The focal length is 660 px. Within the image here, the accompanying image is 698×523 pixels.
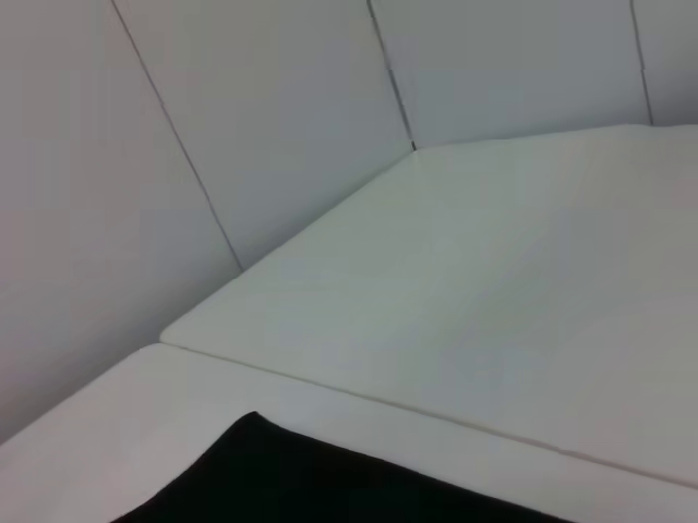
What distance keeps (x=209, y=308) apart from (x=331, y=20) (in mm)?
493

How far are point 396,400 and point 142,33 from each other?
0.604m

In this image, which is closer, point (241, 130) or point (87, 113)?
point (87, 113)

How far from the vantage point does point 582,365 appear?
506 millimetres

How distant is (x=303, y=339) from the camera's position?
2.311 ft

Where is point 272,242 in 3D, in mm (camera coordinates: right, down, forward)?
(-131, -33, 1031)

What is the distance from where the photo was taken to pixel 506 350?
1.824 ft

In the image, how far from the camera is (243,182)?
0.985 meters

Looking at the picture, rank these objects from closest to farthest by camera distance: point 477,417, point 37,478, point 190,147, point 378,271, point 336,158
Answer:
point 477,417 → point 37,478 → point 378,271 → point 190,147 → point 336,158

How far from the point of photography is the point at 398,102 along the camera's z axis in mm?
1136

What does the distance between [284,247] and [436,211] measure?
24.0 cm

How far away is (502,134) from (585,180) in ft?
0.889

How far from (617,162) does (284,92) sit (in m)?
0.489

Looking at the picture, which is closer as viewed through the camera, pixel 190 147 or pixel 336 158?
pixel 190 147

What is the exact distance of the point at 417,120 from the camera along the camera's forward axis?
3.727ft

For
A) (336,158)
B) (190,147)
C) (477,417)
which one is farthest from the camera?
(336,158)

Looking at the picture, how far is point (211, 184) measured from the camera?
95.3 centimetres

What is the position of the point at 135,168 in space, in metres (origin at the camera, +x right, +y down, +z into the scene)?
(-0.292, -0.126, 0.882)

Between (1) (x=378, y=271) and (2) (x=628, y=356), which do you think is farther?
(1) (x=378, y=271)

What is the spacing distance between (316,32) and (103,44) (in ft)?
1.079

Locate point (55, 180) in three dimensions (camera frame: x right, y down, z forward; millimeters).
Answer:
(-370, -103, 822)

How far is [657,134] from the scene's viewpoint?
2.779 feet

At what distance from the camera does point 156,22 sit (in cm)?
87.1
